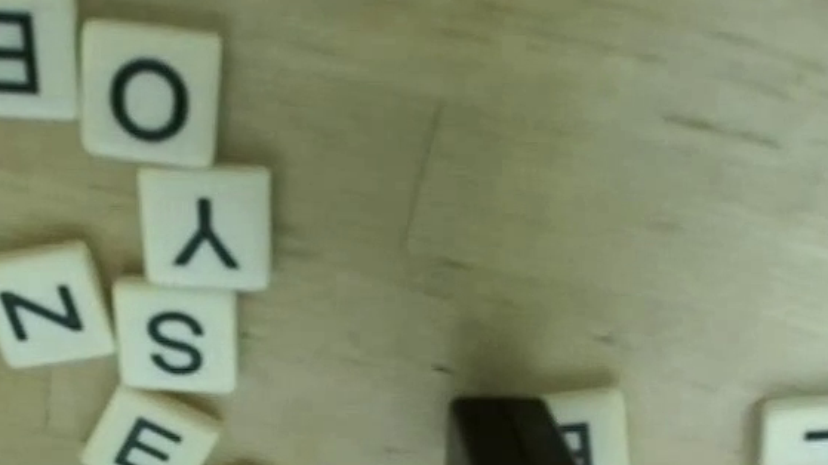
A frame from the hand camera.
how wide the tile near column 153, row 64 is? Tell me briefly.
The tile near column 153, row 64: about 0.019 metres.
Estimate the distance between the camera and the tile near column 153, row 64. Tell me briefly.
Roughly 0.145 metres from the viewpoint.
